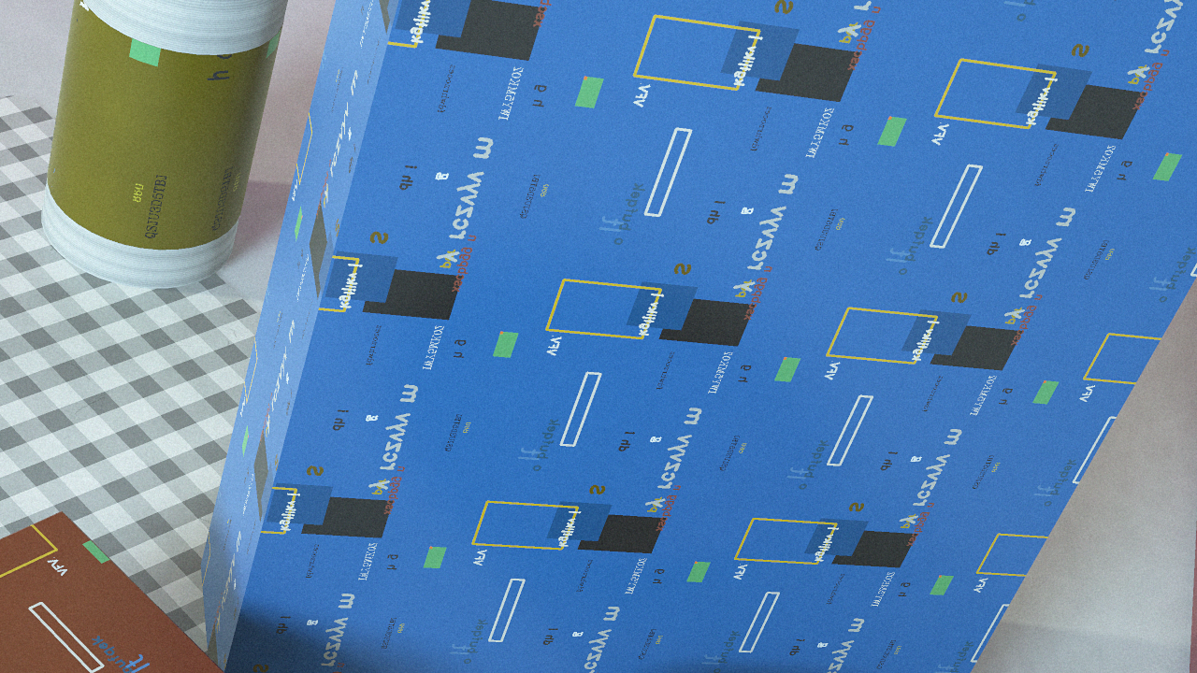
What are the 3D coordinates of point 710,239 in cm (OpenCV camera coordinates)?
(2.4, -2.1, 46.2)

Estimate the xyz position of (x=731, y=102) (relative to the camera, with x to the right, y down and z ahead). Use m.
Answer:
(0.027, -0.047, 0.439)

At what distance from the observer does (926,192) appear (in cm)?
46.5

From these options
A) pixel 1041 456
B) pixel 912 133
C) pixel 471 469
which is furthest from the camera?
pixel 1041 456

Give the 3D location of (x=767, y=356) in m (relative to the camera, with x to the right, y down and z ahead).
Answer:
(0.038, 0.004, 0.488)

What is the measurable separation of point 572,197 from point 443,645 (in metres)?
0.138

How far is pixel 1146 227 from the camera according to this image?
485mm

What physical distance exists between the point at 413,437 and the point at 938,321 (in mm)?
121

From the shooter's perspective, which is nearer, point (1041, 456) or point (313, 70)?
point (1041, 456)

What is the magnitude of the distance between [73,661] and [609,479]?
0.415ft

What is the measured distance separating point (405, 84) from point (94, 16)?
21.1 cm

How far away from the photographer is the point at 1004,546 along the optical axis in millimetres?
548

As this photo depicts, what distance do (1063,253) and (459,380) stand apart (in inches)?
5.40

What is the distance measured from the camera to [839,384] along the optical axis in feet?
1.636

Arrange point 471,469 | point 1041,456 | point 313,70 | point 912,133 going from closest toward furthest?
point 912,133, point 471,469, point 1041,456, point 313,70

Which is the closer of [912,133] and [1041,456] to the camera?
[912,133]

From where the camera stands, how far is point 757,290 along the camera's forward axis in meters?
0.474

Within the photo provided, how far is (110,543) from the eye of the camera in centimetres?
56.8

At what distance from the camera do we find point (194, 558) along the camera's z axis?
1.877 feet

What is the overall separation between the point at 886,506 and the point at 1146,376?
26.7 centimetres

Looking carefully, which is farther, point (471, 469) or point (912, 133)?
point (471, 469)

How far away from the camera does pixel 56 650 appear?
0.468 meters

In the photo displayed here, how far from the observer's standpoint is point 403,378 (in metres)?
0.471
